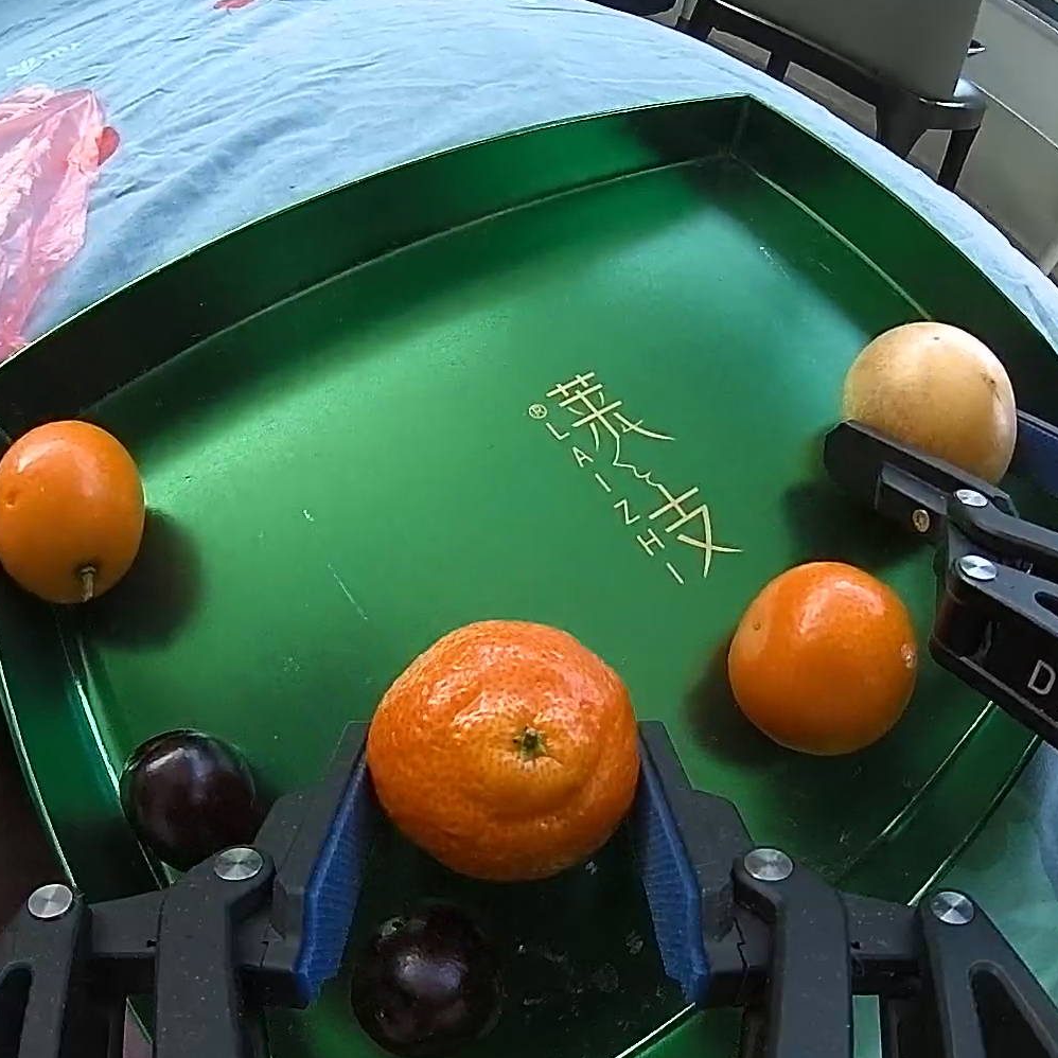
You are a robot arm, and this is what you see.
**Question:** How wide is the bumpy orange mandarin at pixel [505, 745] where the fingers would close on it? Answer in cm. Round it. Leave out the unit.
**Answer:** 4

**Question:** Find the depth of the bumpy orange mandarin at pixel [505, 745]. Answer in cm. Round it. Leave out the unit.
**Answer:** 9

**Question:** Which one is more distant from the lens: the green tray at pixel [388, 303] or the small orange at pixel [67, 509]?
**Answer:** green tray

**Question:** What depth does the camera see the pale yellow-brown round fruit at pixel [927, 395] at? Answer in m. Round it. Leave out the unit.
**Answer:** 0.13

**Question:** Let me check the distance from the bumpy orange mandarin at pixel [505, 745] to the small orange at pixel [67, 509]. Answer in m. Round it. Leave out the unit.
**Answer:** 0.10

